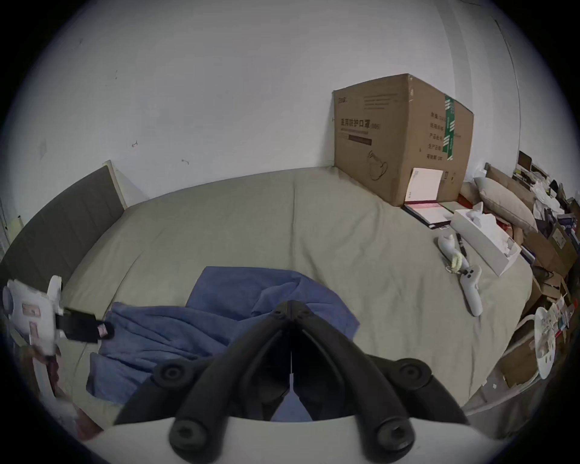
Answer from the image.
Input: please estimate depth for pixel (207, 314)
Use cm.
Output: Roughly 25.3 cm.
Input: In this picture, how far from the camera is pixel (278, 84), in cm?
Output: Around 71.3 cm.
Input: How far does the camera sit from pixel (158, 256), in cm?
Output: It's 40.7 cm away.
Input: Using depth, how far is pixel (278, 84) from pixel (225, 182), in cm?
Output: It's about 63.5 cm.
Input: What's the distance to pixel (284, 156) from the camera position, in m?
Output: That's 0.971 m.
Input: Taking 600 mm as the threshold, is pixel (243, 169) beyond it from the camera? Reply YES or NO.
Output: YES
